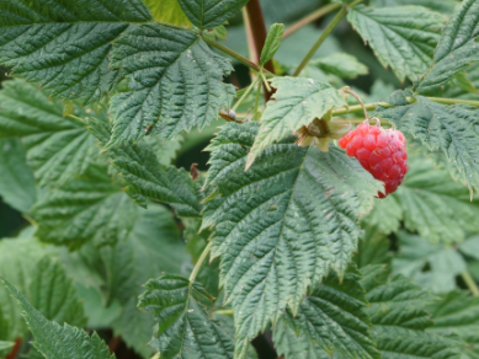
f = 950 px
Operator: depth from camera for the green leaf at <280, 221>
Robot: 27 cm
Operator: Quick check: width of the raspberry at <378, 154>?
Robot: 2 cm
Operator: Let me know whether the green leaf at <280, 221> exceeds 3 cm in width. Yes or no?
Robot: yes
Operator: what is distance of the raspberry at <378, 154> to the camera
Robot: 27 cm
